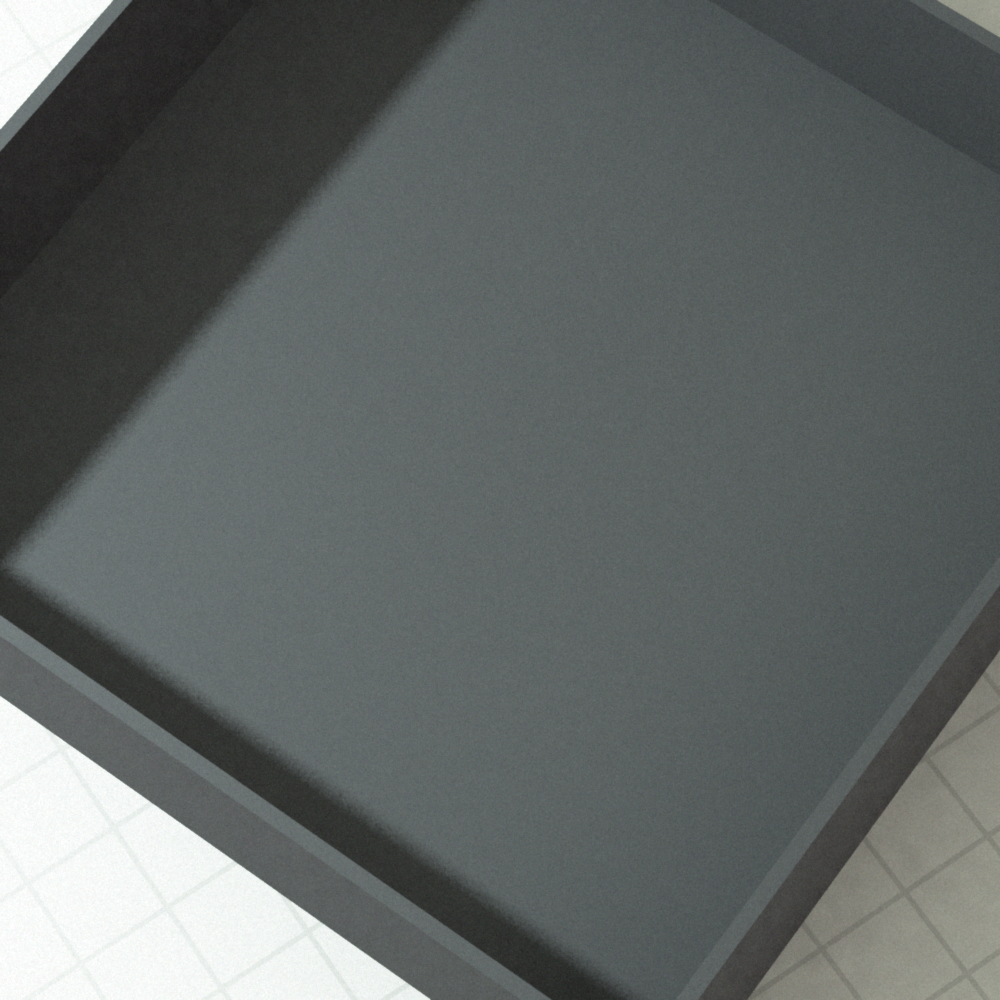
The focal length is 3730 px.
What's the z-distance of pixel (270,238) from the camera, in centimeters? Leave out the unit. 77.6
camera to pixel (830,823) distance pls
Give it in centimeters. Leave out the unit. 67.6
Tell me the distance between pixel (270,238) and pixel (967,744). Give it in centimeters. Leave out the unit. 17.9
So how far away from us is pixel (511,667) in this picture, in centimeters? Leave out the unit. 73.5
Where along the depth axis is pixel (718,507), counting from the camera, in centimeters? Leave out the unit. 74.7
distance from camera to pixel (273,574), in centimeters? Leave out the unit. 74.5
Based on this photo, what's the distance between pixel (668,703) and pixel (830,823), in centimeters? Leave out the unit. 6.4
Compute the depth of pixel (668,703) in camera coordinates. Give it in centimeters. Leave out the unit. 73.1
